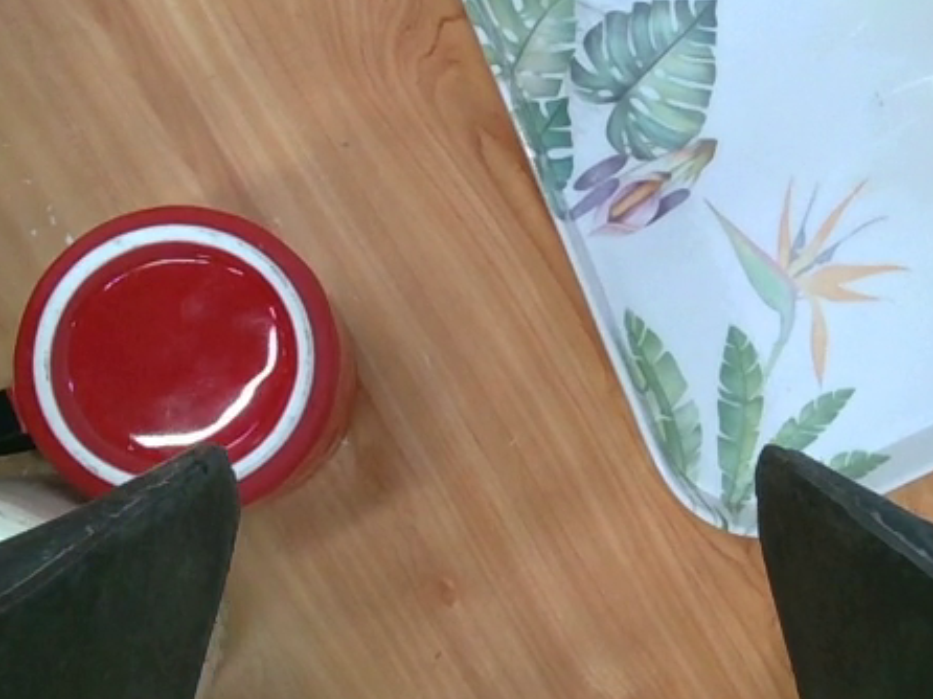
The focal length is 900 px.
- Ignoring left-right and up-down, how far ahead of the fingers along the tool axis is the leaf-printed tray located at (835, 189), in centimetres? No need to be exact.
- About 19 cm.
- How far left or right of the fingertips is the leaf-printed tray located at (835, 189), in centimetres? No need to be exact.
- Right by 13 cm.
